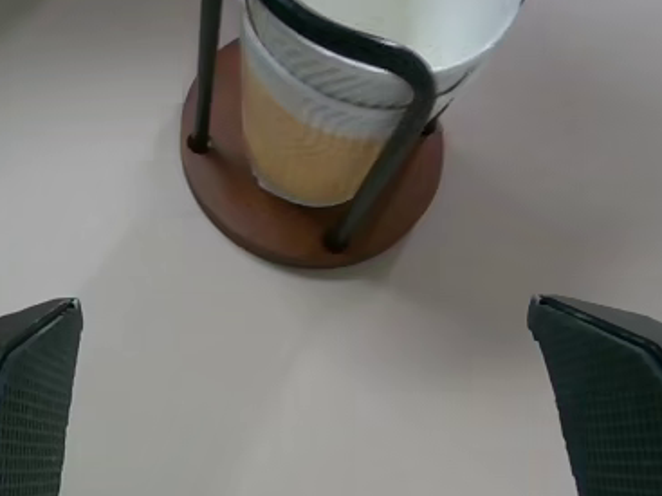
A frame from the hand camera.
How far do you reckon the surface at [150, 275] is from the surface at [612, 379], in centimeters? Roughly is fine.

20 cm

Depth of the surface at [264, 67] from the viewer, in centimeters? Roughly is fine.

20 cm

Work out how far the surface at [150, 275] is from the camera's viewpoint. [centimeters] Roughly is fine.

26 cm

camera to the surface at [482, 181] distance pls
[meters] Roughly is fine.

0.30 m

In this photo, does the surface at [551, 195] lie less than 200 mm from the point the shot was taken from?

No

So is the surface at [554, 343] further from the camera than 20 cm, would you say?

No

